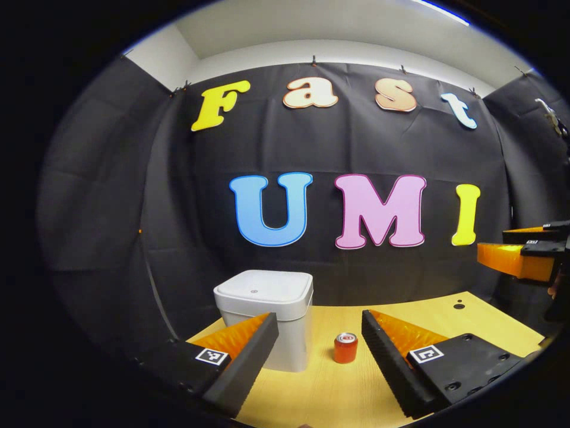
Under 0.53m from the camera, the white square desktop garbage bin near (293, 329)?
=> yes
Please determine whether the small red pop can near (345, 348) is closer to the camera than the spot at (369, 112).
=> yes
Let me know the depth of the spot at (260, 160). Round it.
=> Somewhere near 0.73m.
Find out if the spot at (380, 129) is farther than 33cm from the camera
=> yes
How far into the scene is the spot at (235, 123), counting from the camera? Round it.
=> It's 0.74m away.
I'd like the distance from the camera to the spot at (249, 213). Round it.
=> About 0.76m.
